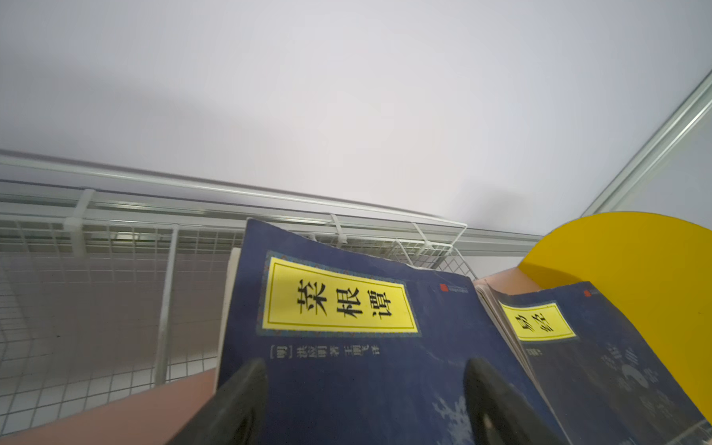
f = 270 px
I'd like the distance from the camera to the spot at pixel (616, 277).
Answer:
26.4 cm or so.
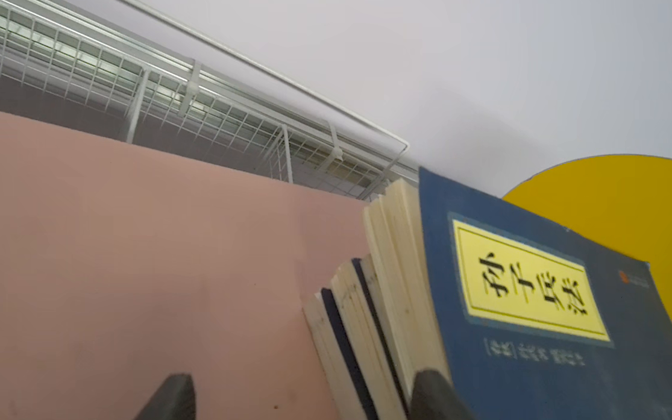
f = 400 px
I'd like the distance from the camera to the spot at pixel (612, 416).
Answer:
15.8 cm or so.
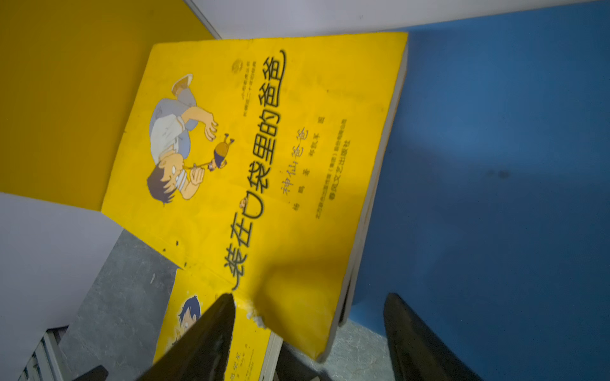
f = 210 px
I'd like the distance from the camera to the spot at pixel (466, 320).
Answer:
10.1 cm or so.
